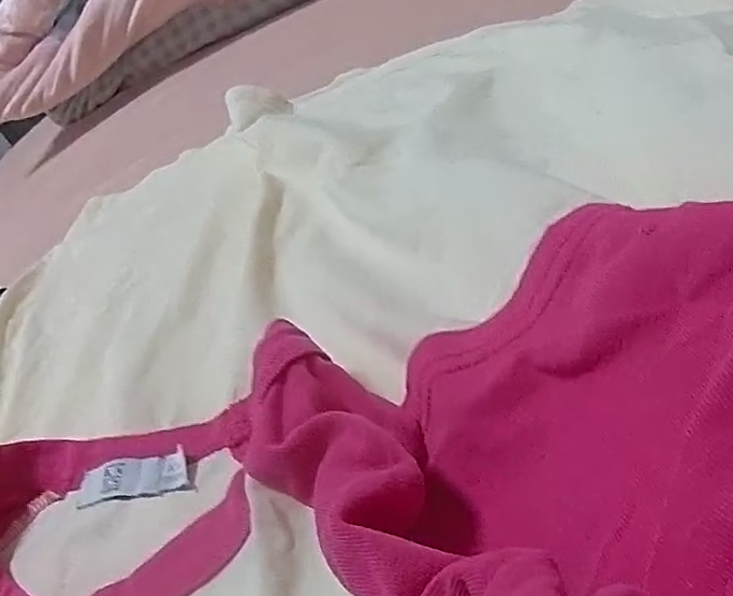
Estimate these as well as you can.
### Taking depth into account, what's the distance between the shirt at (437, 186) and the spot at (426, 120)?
7.3 cm

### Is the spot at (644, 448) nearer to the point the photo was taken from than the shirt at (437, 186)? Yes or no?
Yes

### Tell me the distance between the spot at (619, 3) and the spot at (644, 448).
29.9 cm

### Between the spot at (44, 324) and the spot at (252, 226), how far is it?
20.7 cm

